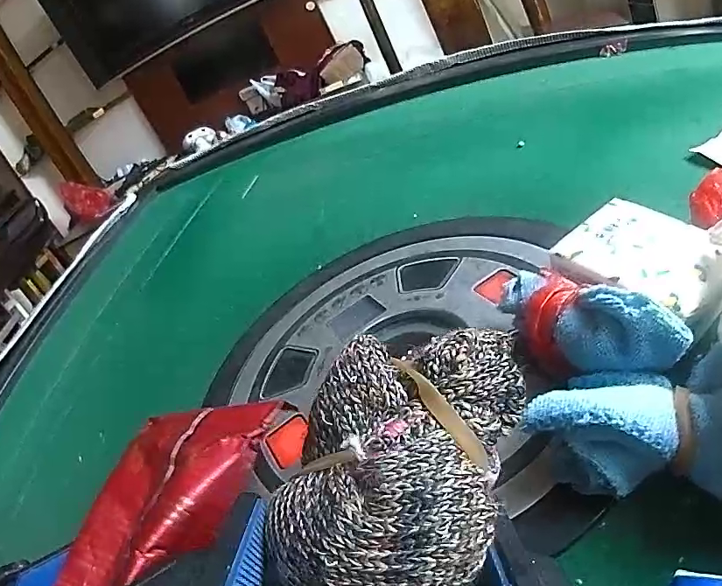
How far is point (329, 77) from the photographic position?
7.756ft

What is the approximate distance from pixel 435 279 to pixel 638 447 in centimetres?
14.9

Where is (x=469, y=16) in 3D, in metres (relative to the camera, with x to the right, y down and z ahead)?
(0.264, -0.701, 1.213)

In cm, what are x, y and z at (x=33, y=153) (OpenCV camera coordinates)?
(-189.3, -89.0, 269.6)

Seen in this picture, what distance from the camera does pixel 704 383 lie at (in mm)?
144

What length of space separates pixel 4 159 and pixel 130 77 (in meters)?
0.98

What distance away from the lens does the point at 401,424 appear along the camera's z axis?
0.12 meters

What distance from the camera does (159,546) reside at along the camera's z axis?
0.17 m

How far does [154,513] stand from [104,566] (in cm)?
2.9

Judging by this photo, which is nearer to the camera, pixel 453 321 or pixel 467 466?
pixel 467 466

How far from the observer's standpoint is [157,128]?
2.68 m

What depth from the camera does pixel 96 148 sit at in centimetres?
278.4

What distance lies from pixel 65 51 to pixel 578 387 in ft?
10.11

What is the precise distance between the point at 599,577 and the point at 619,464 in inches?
1.47

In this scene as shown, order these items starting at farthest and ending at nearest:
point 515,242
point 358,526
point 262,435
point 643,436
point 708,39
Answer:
point 708,39 → point 515,242 → point 262,435 → point 643,436 → point 358,526

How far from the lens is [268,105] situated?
2491mm

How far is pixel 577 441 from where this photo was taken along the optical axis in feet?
0.50

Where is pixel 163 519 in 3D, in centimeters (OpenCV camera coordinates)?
(-7.1, 7.8, 17.0)

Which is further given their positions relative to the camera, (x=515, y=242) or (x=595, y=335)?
(x=515, y=242)

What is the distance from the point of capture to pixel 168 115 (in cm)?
263.1

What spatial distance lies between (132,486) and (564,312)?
0.586ft

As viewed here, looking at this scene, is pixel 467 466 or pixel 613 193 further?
pixel 613 193

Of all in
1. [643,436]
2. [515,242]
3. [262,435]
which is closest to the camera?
[643,436]
